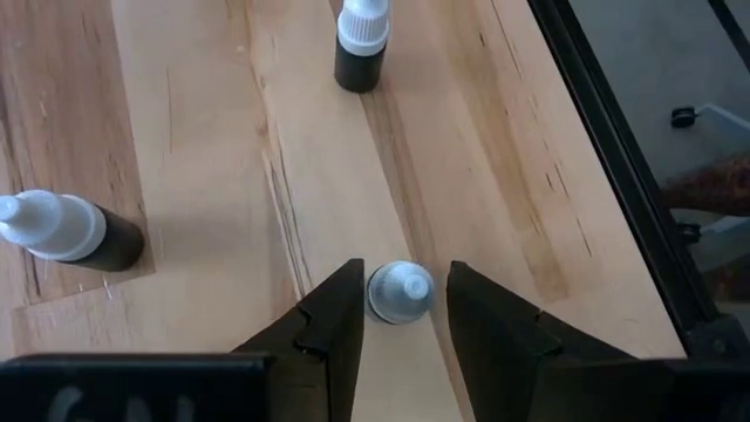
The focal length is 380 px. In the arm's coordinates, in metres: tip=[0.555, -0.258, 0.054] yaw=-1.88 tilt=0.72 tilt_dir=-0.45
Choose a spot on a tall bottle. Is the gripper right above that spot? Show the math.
Tall bottle: at (55, 224)
Spot straight below the gripper: (394, 298)
Error right in the image ≈ -0.093 m
Error up in the image ≈ 0.010 m
Image right, in the arm's axes = (cos(yaw), sin(yaw)) = (cos(-1.88), sin(-1.88)) = (-0.304, -0.953)
Image up, in the arm's axes = (-sin(yaw), cos(yaw)) = (0.953, -0.304)
Move = error right × image right + error up × image up = -0.093 × (-0.304, -0.953) + 0.010 × (0.953, -0.304) = (0.038, 0.086) m
Target = tip + move = (0.555, -0.258) + (0.038, 0.086) = (0.593, -0.172) m
Distance to move = √(0.038² + 0.086²) = 0.094 m
Lined up (within 0.02 m)? 0.094 ≥ 0.02, so no
